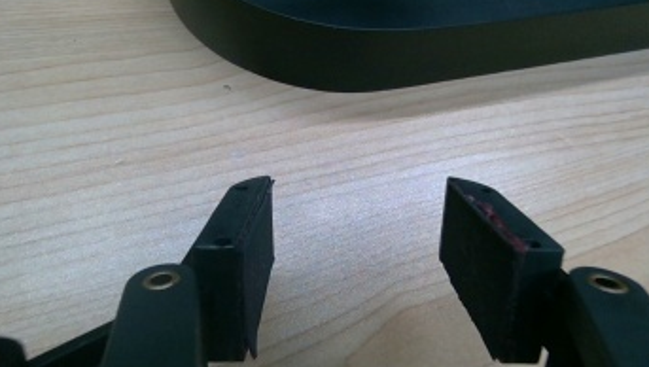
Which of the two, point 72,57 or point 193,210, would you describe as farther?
point 72,57

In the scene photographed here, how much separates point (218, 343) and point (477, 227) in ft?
0.18

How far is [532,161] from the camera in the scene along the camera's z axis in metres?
0.15

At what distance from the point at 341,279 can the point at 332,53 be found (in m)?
0.07

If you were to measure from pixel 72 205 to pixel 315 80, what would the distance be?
0.09m

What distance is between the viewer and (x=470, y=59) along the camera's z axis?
0.16 meters

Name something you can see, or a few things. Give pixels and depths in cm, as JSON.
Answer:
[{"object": "tray wall", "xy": [392, 46], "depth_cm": 13.9}]

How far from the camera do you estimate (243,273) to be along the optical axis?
2.84 inches

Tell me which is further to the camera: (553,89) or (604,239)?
(553,89)

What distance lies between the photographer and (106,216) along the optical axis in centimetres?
12.0

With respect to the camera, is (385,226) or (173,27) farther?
(173,27)

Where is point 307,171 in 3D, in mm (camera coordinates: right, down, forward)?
(-6, -4, 138)

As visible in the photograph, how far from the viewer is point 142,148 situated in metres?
0.13

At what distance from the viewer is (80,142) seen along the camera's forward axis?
0.13 m

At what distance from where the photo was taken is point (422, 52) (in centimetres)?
14.6

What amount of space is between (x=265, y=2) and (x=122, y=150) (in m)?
0.09

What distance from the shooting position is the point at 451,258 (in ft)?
0.31

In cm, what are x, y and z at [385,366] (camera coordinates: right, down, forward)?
(1.6, 4.9, 11.0)
